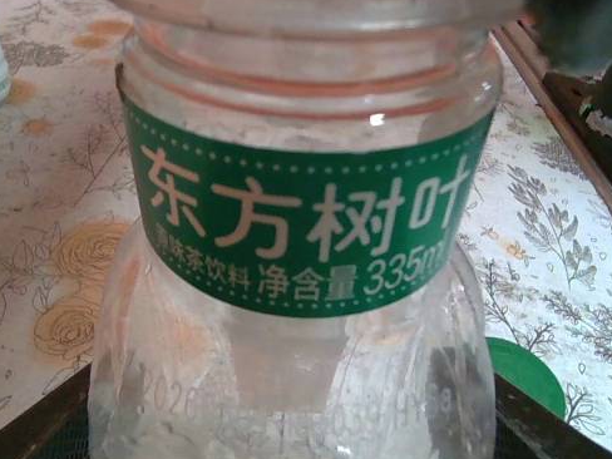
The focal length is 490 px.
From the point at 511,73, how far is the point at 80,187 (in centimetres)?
40.7

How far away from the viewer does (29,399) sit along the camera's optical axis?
0.154 m

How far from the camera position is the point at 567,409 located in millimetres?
188

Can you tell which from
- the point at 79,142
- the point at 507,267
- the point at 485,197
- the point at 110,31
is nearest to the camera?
the point at 507,267

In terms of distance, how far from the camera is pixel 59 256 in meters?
0.203

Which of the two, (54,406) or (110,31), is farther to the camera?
(110,31)

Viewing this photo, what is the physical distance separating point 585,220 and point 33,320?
28.8 centimetres

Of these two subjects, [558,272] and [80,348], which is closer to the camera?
[80,348]

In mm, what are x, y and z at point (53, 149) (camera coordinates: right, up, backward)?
(-140, 44, -259)

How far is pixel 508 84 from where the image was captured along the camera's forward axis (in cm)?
44.6

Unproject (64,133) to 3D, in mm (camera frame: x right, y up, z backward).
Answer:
(-141, 56, -274)

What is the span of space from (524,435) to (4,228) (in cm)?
21.8

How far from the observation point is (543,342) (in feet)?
0.693

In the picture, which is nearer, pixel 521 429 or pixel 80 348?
pixel 521 429

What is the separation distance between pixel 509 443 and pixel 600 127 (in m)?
0.366

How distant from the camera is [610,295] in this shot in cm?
24.2

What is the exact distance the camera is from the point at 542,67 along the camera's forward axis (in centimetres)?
49.6

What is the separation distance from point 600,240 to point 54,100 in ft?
1.099

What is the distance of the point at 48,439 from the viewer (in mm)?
61

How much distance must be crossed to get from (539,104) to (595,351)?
0.887 ft

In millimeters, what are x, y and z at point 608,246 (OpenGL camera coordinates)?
(163, -9, -273)

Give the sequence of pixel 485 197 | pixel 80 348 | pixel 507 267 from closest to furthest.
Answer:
pixel 80 348
pixel 507 267
pixel 485 197

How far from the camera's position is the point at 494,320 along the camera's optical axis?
217 mm
